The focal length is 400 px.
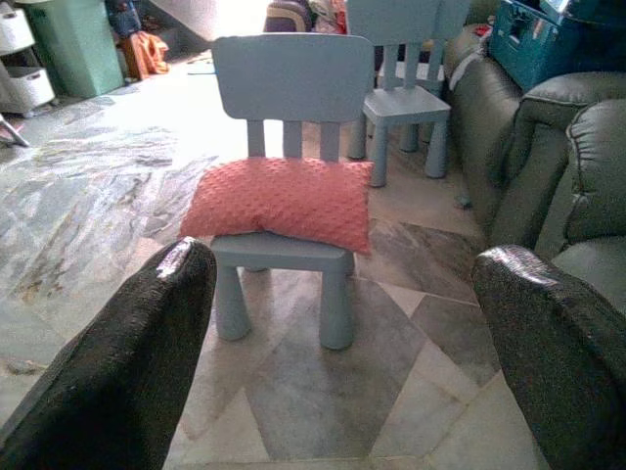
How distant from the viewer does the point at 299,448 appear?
0.817m

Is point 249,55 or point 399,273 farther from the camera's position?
point 399,273

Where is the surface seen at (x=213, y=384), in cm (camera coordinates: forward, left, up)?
(92.6, 23.5, -36.4)

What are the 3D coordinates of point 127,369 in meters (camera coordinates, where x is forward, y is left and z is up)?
(0.060, 0.028, -0.021)

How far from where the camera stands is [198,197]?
92.0 centimetres

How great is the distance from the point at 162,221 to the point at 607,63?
4.487 feet

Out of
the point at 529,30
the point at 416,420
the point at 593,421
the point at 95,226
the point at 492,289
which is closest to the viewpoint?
the point at 593,421

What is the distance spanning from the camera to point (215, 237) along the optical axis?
0.878 metres

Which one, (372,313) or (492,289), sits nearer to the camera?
(492,289)

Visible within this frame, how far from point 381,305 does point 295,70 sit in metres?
0.648

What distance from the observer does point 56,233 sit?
55.13 inches

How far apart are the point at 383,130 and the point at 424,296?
0.645m

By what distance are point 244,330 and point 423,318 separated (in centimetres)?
47.4

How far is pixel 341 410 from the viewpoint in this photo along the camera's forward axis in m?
0.875

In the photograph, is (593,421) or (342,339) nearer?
(593,421)

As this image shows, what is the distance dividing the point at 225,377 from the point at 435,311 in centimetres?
57.4

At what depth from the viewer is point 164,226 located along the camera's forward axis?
1.421 m

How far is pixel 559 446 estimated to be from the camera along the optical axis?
0.073 metres

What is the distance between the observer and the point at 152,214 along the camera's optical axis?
147.8cm

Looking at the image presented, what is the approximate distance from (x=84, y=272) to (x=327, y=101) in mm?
917

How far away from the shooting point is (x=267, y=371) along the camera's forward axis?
95.1cm

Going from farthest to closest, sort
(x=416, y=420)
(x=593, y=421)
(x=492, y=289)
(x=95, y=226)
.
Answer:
(x=95, y=226) > (x=416, y=420) > (x=492, y=289) > (x=593, y=421)

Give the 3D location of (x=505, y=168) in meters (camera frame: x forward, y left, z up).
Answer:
(1.046, -0.500, 0.155)
